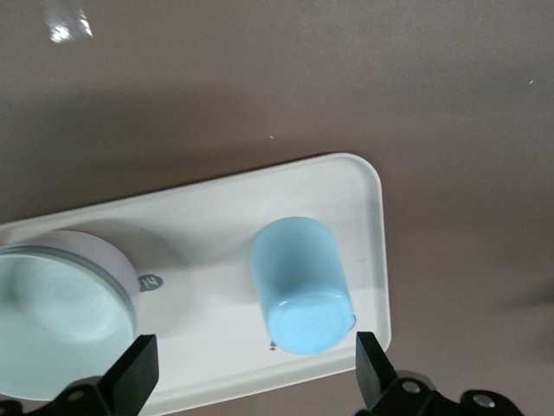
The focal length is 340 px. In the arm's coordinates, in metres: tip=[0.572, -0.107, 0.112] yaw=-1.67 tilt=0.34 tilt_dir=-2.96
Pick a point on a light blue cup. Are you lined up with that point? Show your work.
Light blue cup: at (295, 259)
Spot straight below the gripper: (251, 230)
Gap right in the image ≈ 0.028 m
Gap up in the image ≈ 0.004 m
Image right, in the arm's axes = (cos(yaw), sin(yaw)) = (cos(-1.67), sin(-1.67)) = (-0.099, -0.995)
Image up, in the arm's axes = (-sin(yaw), cos(yaw)) = (0.995, -0.099)
Move = gap right × image right + gap up × image up = 0.028 × (-0.099, -0.995) + 0.004 × (0.995, -0.099) = (0.001, -0.028) m
New position = tip + move = (0.572, -0.107) + (0.001, -0.028) = (0.573, -0.135) m
Distance to move = √(0.001² + (-0.028)²) = 0.028 m
Lined up (within 0.02 m)? 0.028 ≥ 0.02, so no
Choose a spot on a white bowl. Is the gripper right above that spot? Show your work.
White bowl: at (70, 286)
Spot straight below the gripper: (251, 230)
Gap right in the image ≈ -0.140 m
Gap up in the image ≈ -0.027 m
Image right, in the arm's axes = (cos(yaw), sin(yaw)) = (cos(-1.67), sin(-1.67)) = (-0.099, -0.995)
Image up, in the arm's axes = (-sin(yaw), cos(yaw)) = (0.995, -0.099)
Move = gap right × image right + gap up × image up = -0.140 × (-0.099, -0.995) + (-0.027) × (0.995, -0.099) = (-0.013, 0.142) m
New position = tip + move = (0.572, -0.107) + (-0.013, 0.142) = (0.559, 0.035) m
Distance to move = √((-0.013)² + 0.142²) = 0.143 m
Lined up (within 0.02 m)? 0.143 ≥ 0.02, so no
